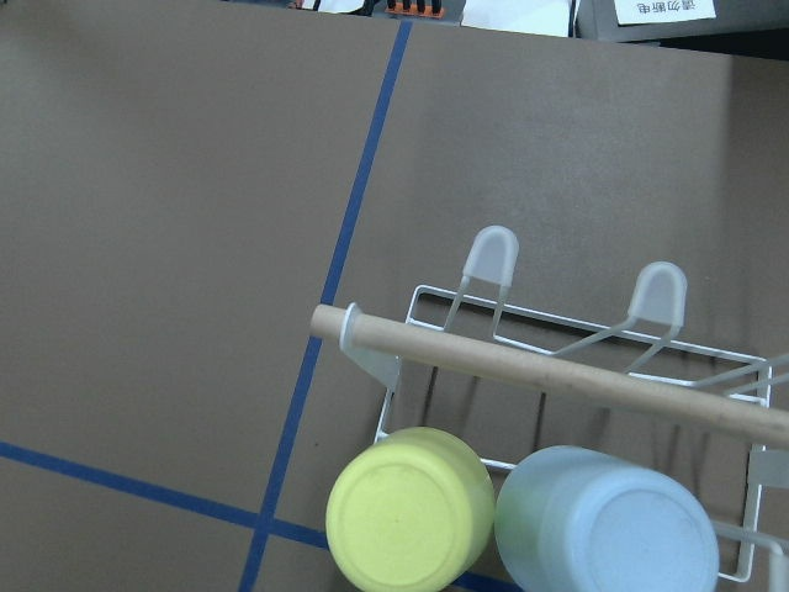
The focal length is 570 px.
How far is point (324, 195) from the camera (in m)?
0.435
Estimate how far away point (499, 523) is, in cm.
27.2
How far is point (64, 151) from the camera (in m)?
0.477
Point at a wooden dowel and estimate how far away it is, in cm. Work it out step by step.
Location: (584, 382)
Edge pixels: (568, 396), (576, 363)
Span in pixels = sqrt((576 - 568)^2 + (396 - 363)^2) = 34 px
True span: about 1.2 cm
Distance from the camera = focal length * true span / span in pixels = 570 * 1.2 / 34 = 20.1 cm
